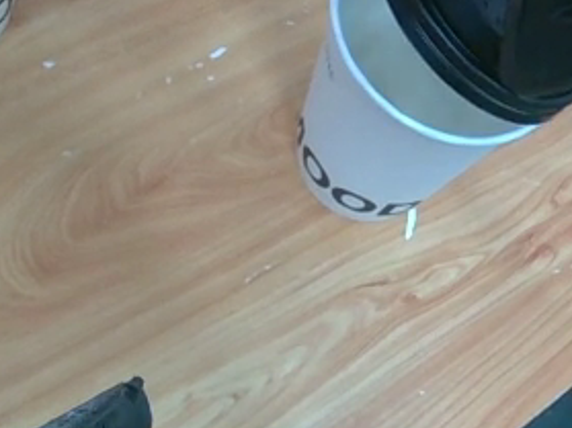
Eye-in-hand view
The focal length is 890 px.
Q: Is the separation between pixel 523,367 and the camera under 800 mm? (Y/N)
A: Y
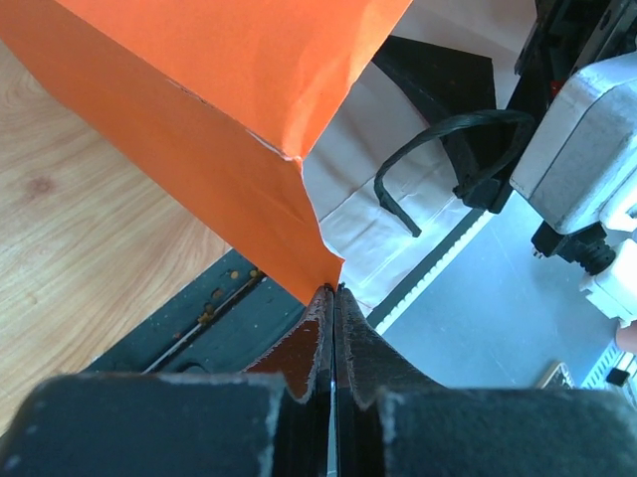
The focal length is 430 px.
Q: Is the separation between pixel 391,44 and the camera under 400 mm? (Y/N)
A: Y
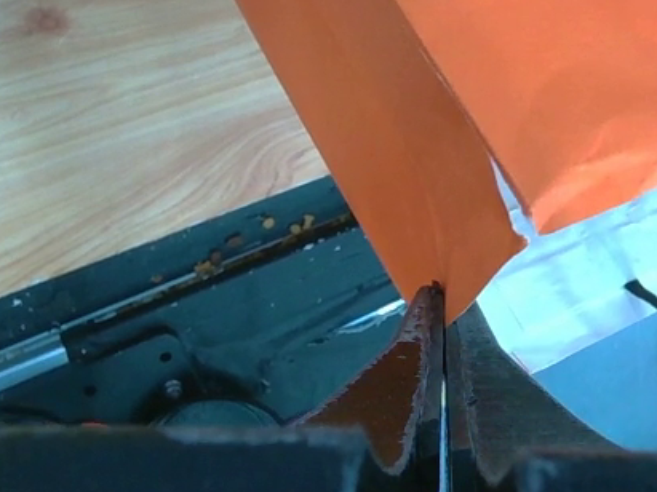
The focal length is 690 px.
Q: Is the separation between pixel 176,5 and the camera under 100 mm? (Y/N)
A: N
